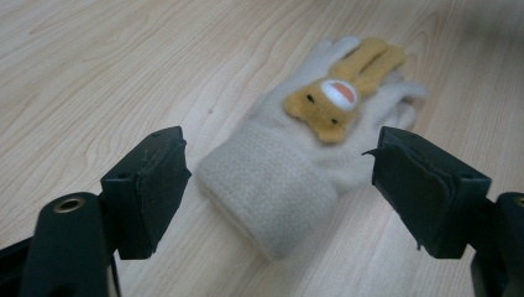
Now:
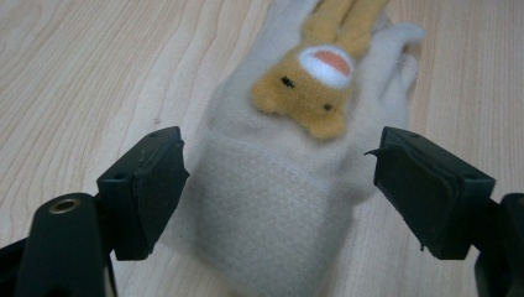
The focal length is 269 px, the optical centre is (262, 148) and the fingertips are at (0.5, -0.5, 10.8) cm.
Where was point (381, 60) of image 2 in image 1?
[382, 101]
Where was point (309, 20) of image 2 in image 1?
[337, 64]
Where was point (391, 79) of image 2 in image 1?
[388, 117]
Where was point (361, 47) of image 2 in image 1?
[369, 89]
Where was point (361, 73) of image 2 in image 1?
[365, 107]
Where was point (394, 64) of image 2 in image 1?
[392, 107]
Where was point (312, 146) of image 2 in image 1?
[318, 146]
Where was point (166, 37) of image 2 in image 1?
[230, 55]
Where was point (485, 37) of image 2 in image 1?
[478, 108]
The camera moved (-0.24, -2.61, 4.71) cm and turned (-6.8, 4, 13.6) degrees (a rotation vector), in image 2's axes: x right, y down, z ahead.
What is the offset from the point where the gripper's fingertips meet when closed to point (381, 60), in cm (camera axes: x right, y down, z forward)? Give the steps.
Match in image 1: (382, 101)
Lens distortion: small
Corrected for the turn = (382, 101) rotated by (6.8, -4, -13.6) degrees = (346, 44)
Shift in x = 346 − 381 = -35 px
Pixels from centre = 346 − 262 = 84 px
Depth = (focal length × move right − pixels from centre × move ahead) / shift = (269 × (-0.24) − 84 × 4.71) / (-35) = (-64.56 − 395.64) / (-35) = -460.2 / (-35) = 13.1 cm
Right of the camera = (x − centre x) × depth / focal length = (381 − 262) × 13.1 / 269 = 5.8 cm
Down from the camera = (y − centre y) × depth / focal length = (60 − 148) × 13.1 / 269 = -4.3 cm
Offset = (right, down, depth) − fingertips = (5.8, -4.3, 13.1) − (0.5, -0.5, 10.8) = (5.3, -3.8, 2.3) cm
Would the fingertips close on that exact spot? no
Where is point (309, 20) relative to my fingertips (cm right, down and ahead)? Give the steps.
Match in image 1: (337, 64)
Lens distortion: small
Corrected for the turn = (337, 64) rotated by (6.8, -4, -13.6) degrees = (294, 15)
Shift in x = 294 − 309 = -15 px
Pixels from centre = 294 − 262 = 32 px
Depth = (focal length × move right − pixels from centre × move ahead) / shift = (269 × (-0.24) − 32 × 4.71) / (-15) = (-64.56 − 150.72) / (-15) = -215.28 / (-15) = 14.4 cm
Right of the camera = (x − centre x) × depth / focal length = (309 − 262) × 14.4 / 269 = 2.5 cm
Down from the camera = (y − centre y) × depth / focal length = (20 − 148) × 14.4 / 269 = -6.9 cm
Offset = (right, down, depth) − fingertips = (2.5, -6.9, 14.4) − (0.5, -0.5, 10.8) = (2.0, -6.4, 3.6) cm
Would the fingertips close on that exact spot? no
